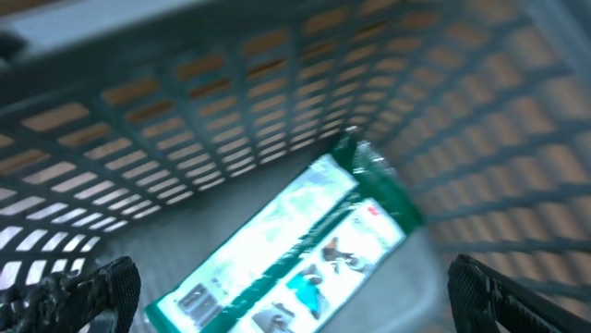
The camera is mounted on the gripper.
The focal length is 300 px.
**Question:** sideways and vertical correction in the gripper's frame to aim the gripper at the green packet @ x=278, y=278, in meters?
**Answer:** Left 0.018 m, then down 0.175 m.

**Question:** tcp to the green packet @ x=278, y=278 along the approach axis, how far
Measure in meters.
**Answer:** 0.164 m.

